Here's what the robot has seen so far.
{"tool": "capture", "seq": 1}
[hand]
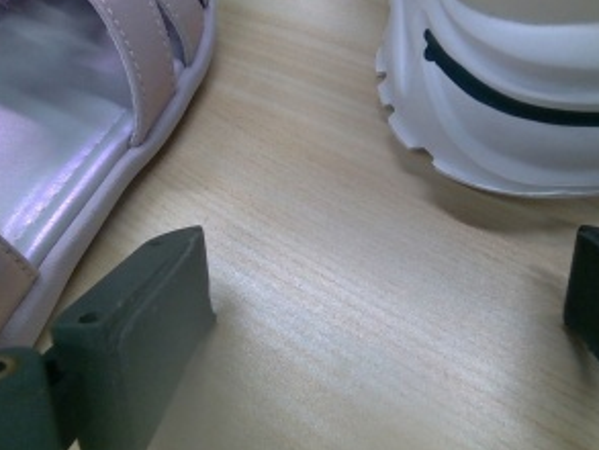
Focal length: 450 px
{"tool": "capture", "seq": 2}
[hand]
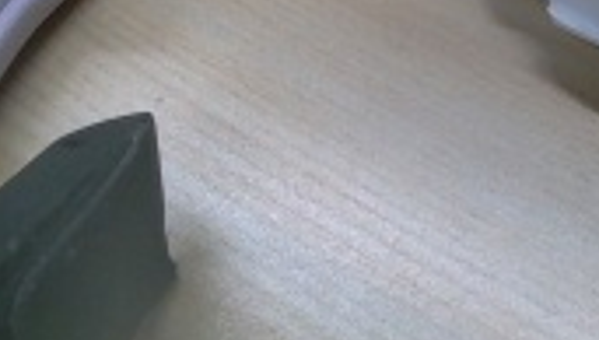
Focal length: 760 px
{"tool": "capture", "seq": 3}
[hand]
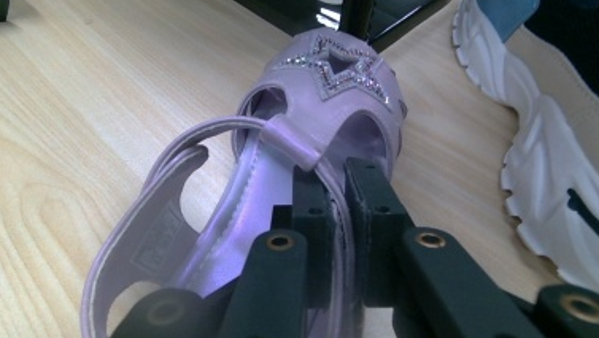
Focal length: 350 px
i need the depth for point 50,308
12.4cm.

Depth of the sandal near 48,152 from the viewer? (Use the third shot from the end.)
11.8cm.

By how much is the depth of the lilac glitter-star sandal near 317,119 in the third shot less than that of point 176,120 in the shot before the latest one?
2.0cm.

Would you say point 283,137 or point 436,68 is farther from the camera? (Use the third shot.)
Point 436,68.

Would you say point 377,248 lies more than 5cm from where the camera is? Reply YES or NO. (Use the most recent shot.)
YES.

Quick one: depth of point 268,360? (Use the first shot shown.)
10.0cm.

